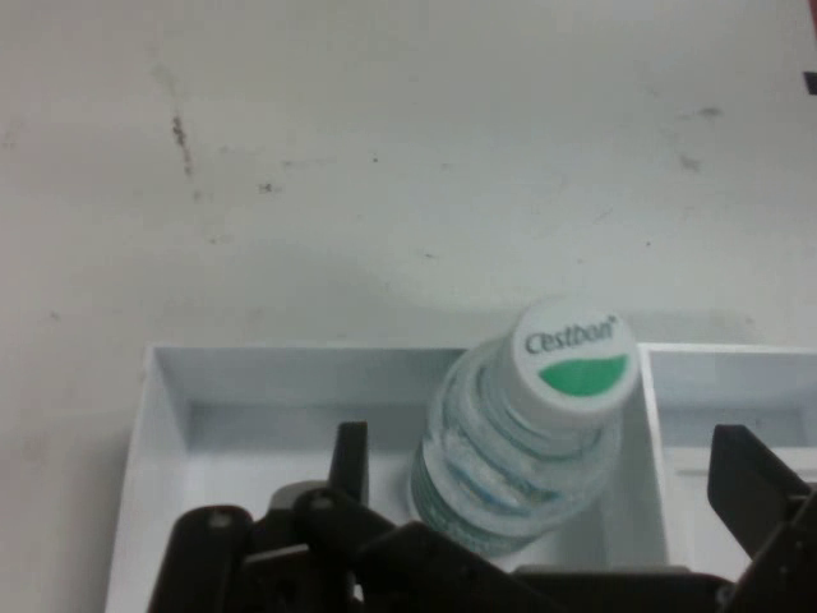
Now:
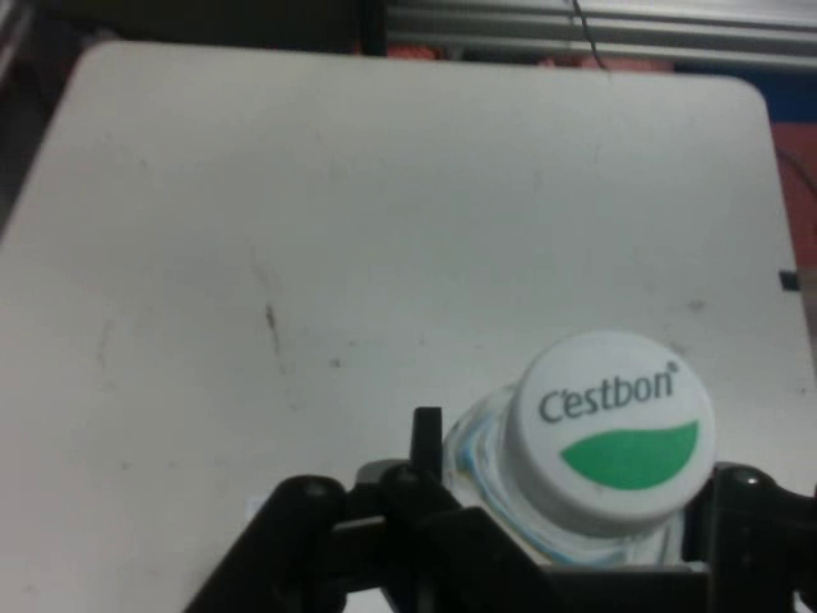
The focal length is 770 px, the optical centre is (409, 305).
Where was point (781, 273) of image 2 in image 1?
[806, 74]
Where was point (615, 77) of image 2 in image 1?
out of view
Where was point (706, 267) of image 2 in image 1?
[719, 68]
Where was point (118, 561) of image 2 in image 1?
out of view
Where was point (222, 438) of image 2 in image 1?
[122, 281]
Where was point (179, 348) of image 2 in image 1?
[58, 170]
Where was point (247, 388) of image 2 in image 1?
[151, 220]
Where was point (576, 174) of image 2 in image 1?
out of view
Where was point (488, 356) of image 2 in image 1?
[458, 178]
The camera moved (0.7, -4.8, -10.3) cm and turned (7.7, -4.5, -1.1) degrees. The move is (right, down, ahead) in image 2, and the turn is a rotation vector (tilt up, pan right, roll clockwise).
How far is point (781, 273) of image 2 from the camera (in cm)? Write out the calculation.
Match in image 1: (806, 74)
Lens distortion: small
Corrected for the turn = (806, 74) rotated by (-7.7, 4.5, 1.1) degrees = (876, 184)
Parallax in x = 876 - 781 = 95 px
Pixels from centre = 876 - 409 = 467 px
Depth = (focal length * move right - pixels from centre * move ahead) / parallax = (770 * 0.7 - 467 * (-10.3)) / 95 = (539 - (-4810.1)) / 95 = 5349.1 / 95 = 56.3 cm
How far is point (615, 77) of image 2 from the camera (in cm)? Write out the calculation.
Match in image 1: out of view, so can't triangulate
Depth by eye ≈ 66.5 cm
